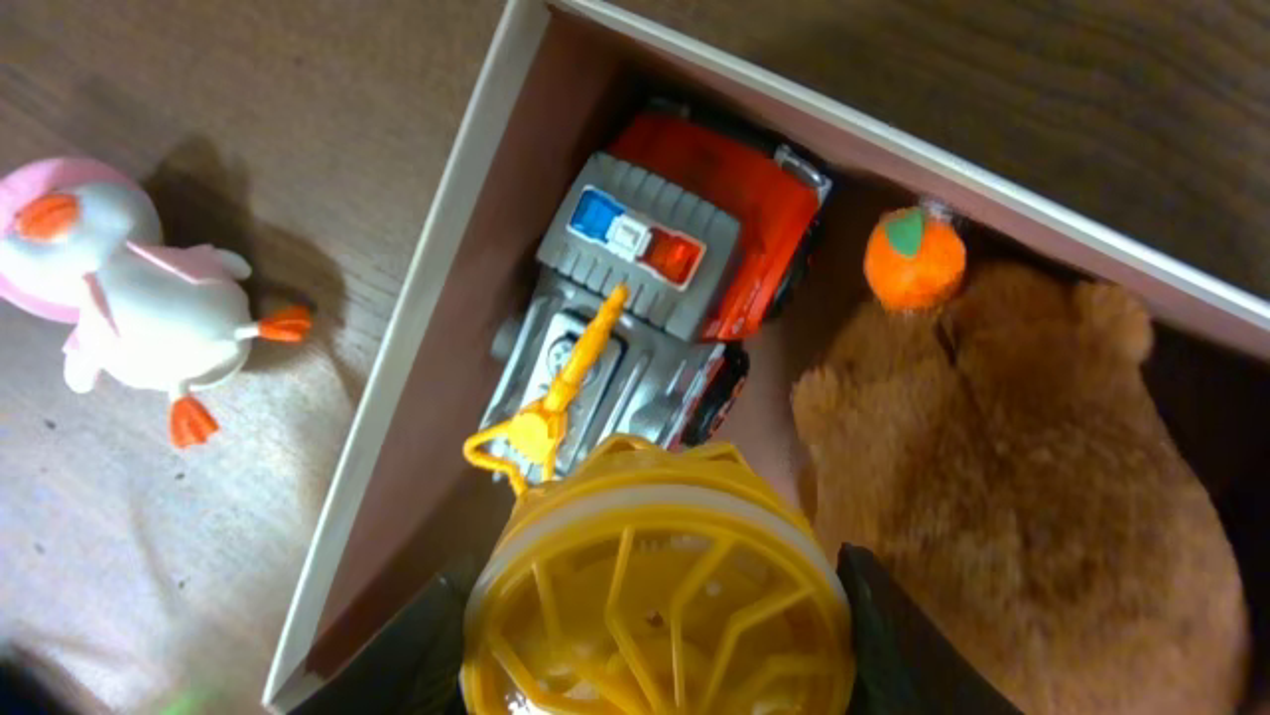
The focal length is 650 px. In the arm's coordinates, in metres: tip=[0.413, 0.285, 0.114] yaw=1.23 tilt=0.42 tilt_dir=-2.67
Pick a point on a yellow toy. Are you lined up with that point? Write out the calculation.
Yellow toy: at (659, 602)
Where the gripper would land: (627, 591)
Gap right in the picture: about 0.011 m
Gap up in the picture: about 0.009 m
Picture right, in the arm's axes = (cos(yaw), sin(yaw)) = (cos(1.23), sin(1.23)) = (0.334, 0.942)
Picture up, in the arm's axes = (-sin(yaw), cos(yaw)) = (-0.942, 0.334)
Move = gap right * picture right + gap up * picture up = 0.011 * (0.334, 0.942) + 0.009 * (-0.942, 0.334) = (-0.005, 0.013) m
Target = tip + move = (0.413, 0.285) + (-0.005, 0.013) = (0.408, 0.298) m
Distance to move = sqrt((-0.005)^2 + 0.013^2) = 0.014 m
Lined up (within 0.02 m)? 0.014 < 0.02, so yes
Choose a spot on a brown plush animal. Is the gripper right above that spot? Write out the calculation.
Brown plush animal: at (1003, 475)
Where the gripper would land: (627, 591)
Gap right in the picture: about 0.058 m
Gap up in the picture: about 0.011 m
Picture right, in the arm's axes = (cos(yaw), sin(yaw)) = (cos(1.23), sin(1.23)) = (0.334, 0.942)
Picture up, in the arm's axes = (-sin(yaw), cos(yaw)) = (-0.942, 0.334)
Move = gap right * picture right + gap up * picture up = 0.058 * (0.334, 0.942) + 0.011 * (-0.942, 0.334) = (0.009, 0.058) m
Target = tip + move = (0.413, 0.285) + (0.009, 0.058) = (0.422, 0.343) m
Distance to move = sqrt(0.009^2 + 0.058^2) = 0.059 m
Lined up (within 0.02 m)? 0.059 >= 0.02, so no
